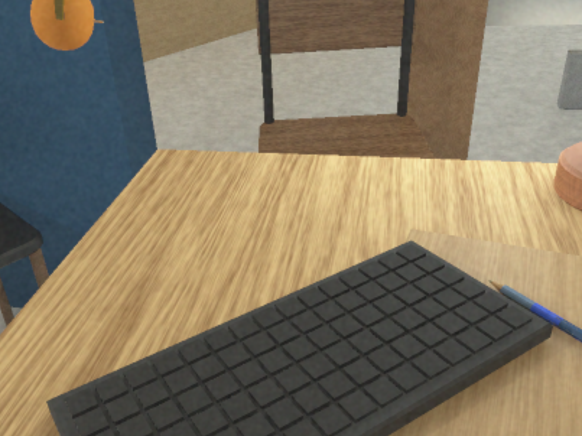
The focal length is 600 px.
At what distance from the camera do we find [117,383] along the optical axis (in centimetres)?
36.2

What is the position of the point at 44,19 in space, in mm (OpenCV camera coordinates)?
(-249, -200, 595)

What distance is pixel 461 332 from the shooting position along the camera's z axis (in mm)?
400

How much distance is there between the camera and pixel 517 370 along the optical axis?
15.35 inches

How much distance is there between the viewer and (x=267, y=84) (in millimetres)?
1684

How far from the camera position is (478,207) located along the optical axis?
569 mm

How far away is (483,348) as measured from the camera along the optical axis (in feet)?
1.266

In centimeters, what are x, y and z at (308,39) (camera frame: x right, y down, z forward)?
(4.4, -47.9, 164.0)

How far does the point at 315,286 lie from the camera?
447 millimetres

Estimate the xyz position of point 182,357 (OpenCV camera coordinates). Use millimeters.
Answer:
(-71, 91, 385)

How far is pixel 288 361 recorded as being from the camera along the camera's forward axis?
1.233 feet

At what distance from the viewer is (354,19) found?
5.311 feet
